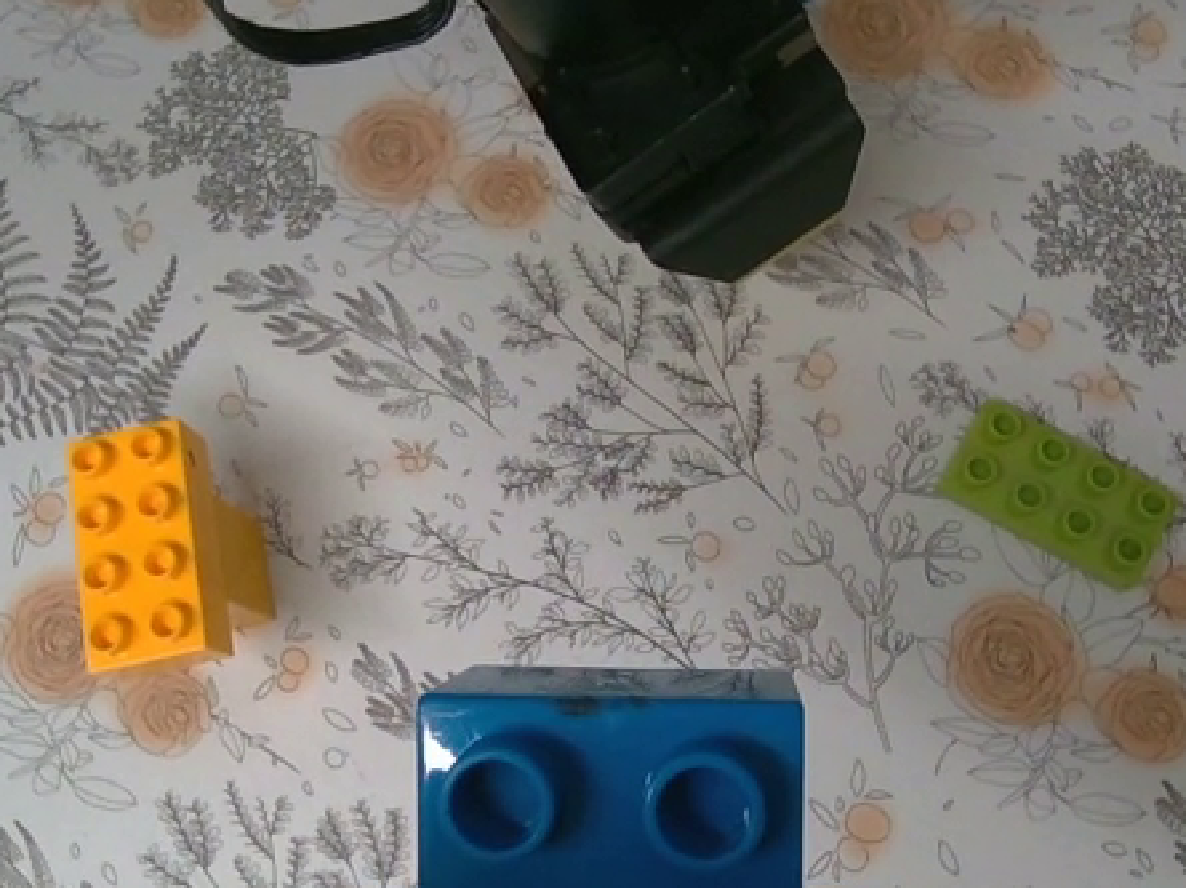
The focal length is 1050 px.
**If paper is unrolled rightward across the image from beyond both, which of the blue square plastic brick at (x=614, y=849) or the orange oblong brick at (x=147, y=542) vanishes under it first?
1. the orange oblong brick
2. the blue square plastic brick**
1

**Would the orange oblong brick at (x=147, y=542) have to shift right in the image to move horizontally toward the green oblong brick at (x=1059, y=486)?
1. yes
2. no**
1

**If we keep only the pixel columns to the left of the blue square plastic brick at (x=614, y=849)'s center, is the green oblong brick at (x=1059, y=486)'s center kept?
1. no
2. yes**
1

**If the camera were focused on the orange oblong brick at (x=147, y=542), would switching to the blue square plastic brick at (x=614, y=849) mean focusing farther away?
1. yes
2. no**
2

